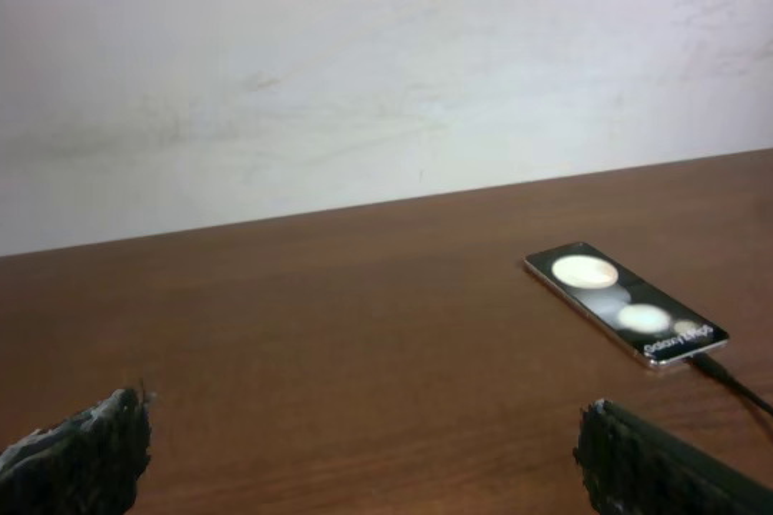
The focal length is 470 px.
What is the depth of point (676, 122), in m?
0.628
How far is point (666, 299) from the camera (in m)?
0.382
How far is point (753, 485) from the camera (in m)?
0.063
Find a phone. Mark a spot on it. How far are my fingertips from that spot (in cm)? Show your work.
Where the fingertips would meet: pixel (368, 422), depth: about 9.5 cm
Phone: pixel (644, 319), depth: about 36.4 cm
Ahead = object depth - fingertip depth = 36.4 - 9.5 = 26.9 cm
Right of the fingertips: about 21.5 cm
Down from the fingertips: about 1.5 cm
Straight-line distance = sqrt(ahead^2 + right^2 + down^2) = sqrt(26.9^2 + 21.5^2 + 1.5^2) = 34.5 cm
